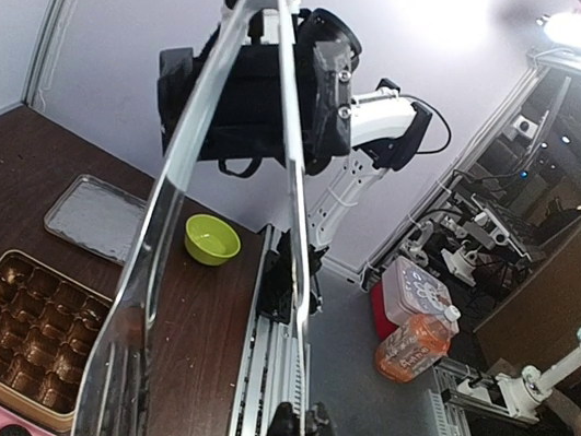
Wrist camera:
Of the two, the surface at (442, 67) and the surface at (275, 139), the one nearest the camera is the surface at (275, 139).
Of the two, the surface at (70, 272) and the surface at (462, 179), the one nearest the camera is the surface at (70, 272).
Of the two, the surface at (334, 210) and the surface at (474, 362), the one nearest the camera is the surface at (334, 210).
